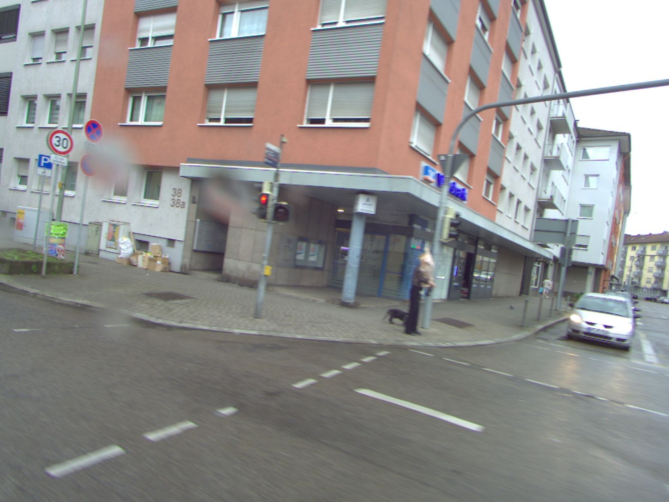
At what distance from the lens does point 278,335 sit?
8427 mm

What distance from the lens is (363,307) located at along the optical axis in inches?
485

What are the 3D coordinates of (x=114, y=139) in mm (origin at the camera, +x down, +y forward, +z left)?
(-4074, 15479, 8347)

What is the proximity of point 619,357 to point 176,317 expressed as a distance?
465 inches

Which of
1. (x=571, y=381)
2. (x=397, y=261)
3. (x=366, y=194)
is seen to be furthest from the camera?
(x=397, y=261)

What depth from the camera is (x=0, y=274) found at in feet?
32.0

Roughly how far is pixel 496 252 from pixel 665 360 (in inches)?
436

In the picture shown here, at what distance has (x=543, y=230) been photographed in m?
24.5

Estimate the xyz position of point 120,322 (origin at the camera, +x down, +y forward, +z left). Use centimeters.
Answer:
(133, 787, 418)

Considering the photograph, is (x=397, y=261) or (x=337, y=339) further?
(x=397, y=261)

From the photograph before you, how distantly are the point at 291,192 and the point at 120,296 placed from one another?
230 inches

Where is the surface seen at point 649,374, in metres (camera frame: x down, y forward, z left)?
(2.74, 9.69, -7.22)

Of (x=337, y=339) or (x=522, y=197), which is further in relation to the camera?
(x=522, y=197)

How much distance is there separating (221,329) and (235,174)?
5.95 meters

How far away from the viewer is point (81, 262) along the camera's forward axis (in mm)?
14209

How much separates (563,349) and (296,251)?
28.0 feet

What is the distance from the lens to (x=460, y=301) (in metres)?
19.7

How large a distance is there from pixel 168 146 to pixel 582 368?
45.1 ft

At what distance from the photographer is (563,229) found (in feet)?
78.6

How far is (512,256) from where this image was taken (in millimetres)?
26515

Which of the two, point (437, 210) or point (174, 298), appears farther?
point (437, 210)

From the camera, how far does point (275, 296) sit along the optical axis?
12.7m

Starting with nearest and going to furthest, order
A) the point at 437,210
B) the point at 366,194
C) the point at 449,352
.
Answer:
the point at 449,352
the point at 366,194
the point at 437,210
